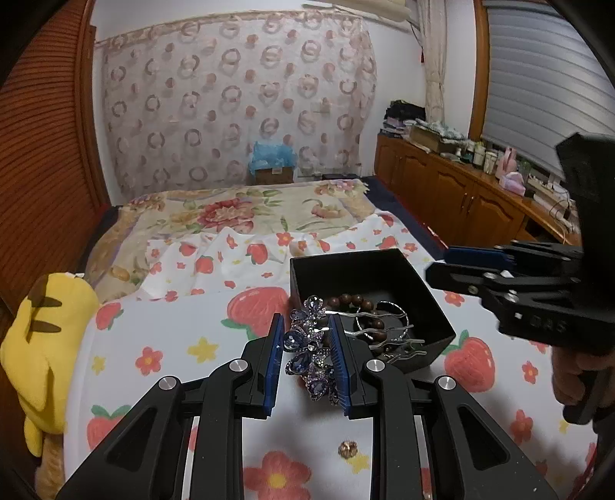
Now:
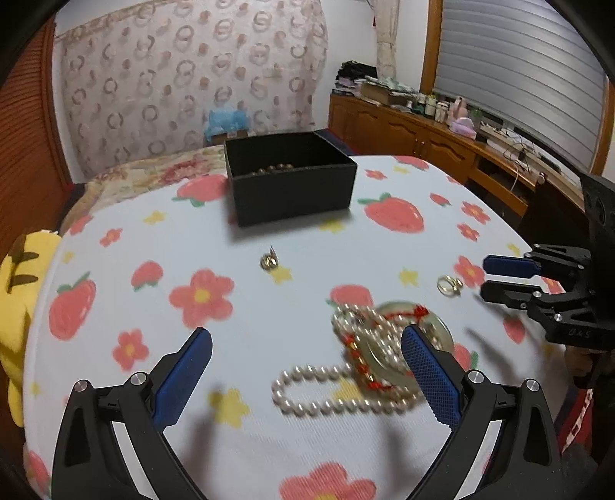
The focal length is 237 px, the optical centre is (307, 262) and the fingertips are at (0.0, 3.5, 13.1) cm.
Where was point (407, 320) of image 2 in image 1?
out of view
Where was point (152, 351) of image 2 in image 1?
out of view
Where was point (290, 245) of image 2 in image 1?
[369, 429]
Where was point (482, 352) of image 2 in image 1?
out of view
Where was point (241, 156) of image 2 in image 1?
[310, 276]
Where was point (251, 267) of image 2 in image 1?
[327, 452]
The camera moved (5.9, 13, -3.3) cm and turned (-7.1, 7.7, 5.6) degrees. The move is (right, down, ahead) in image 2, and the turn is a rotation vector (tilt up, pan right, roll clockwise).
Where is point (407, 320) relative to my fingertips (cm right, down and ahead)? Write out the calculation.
Same point in image 1: out of view, so can't triangulate
Depth ≈ 15.3 cm
Right of the camera ≈ 7.1 cm
Down from the camera ≈ 4.1 cm
Offset = (right, down, depth) − fingertips = (7.1, 4.1, 15.3) − (0.0, 3.5, 13.1) = (7.1, 0.6, 2.2) cm
Between the fingers? no
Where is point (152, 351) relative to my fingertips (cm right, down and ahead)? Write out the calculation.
Same point in image 1: out of view, so can't triangulate
Depth ≈ 13.6 cm
Right of the camera ≈ -11.3 cm
Down from the camera ≈ 6.5 cm
Offset = (right, down, depth) − fingertips = (-11.3, 6.5, 13.6) − (0.0, 3.5, 13.1) = (-11.3, 3.0, 0.5) cm
Between the fingers? no
